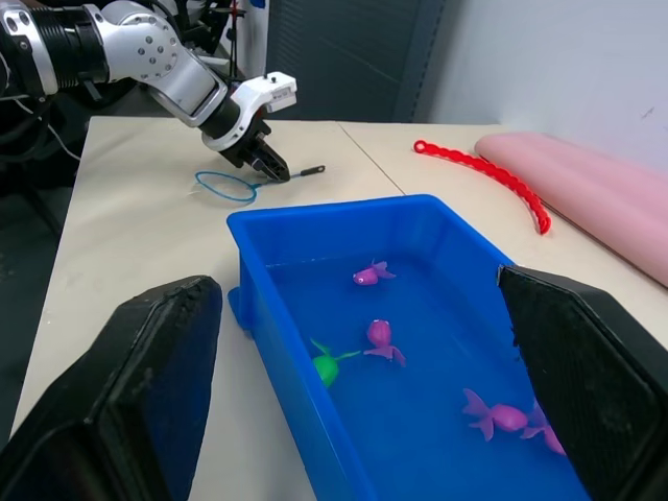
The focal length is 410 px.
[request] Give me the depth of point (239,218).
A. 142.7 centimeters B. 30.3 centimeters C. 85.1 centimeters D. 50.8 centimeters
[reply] B
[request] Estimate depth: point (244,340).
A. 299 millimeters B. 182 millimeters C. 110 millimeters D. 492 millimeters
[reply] A
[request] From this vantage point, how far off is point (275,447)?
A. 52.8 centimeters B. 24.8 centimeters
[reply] B
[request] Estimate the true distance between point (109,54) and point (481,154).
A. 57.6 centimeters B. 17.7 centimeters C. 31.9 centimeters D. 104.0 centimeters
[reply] A
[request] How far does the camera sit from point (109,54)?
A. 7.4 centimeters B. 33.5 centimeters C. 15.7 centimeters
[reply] B
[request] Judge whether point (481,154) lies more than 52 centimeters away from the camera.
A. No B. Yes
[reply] B
